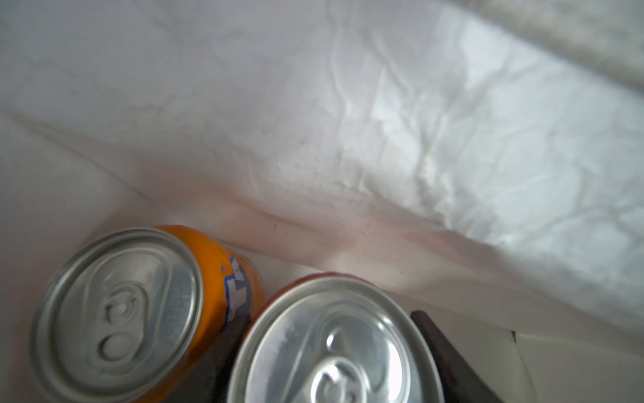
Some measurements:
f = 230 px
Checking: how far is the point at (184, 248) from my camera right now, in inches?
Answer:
3.6
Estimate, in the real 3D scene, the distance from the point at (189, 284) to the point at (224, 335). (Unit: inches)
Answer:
0.9
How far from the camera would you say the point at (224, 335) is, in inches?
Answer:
3.1
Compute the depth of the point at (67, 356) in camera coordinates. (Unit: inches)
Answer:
3.0
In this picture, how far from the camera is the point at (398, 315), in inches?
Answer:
2.8
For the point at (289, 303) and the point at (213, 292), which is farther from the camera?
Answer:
point at (213, 292)
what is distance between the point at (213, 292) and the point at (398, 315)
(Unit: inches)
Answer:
2.8
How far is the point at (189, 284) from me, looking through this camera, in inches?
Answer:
3.4
